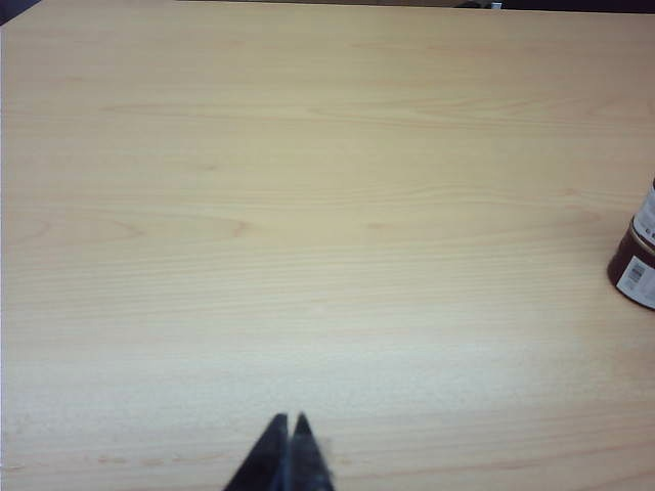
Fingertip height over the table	111 mm
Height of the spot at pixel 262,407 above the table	0 mm
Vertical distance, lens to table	201 mm
